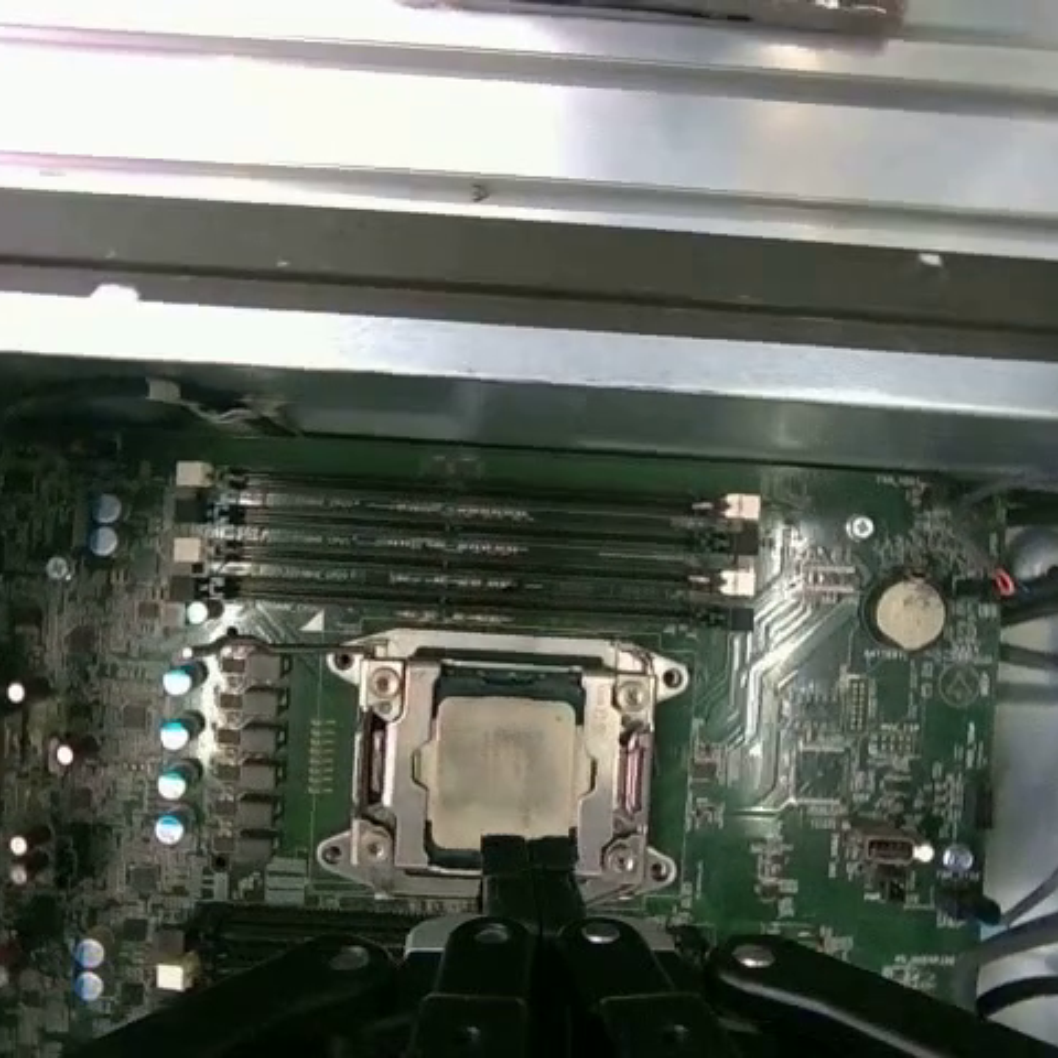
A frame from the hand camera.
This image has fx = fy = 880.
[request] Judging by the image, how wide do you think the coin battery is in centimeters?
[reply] approx. 2.3 centimetres
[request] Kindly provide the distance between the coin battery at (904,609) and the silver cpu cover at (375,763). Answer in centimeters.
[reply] approx. 15.5 centimetres
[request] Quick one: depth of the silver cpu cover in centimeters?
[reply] approx. 24.4 centimetres
